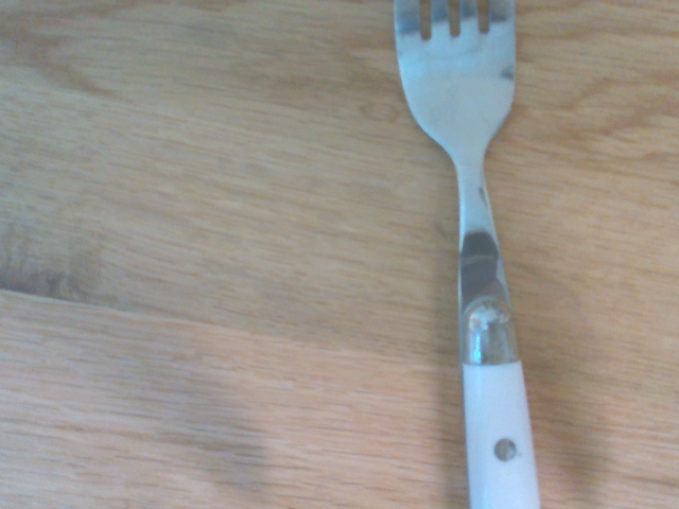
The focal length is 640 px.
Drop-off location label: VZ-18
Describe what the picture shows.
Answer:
A metal fork with a white riveted handle lies on a light brown wooden surface, with the tips of its tines cut off by the top of the frame.
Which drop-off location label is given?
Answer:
The drop-off location label is VZ-18.
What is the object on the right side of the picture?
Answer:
A fork with a white handle
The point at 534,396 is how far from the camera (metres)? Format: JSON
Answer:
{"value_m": 0.153}
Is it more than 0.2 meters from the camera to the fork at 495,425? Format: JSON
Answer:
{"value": false}
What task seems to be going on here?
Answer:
No clear task is under way, though the camera may be lining up to pick up the fork.
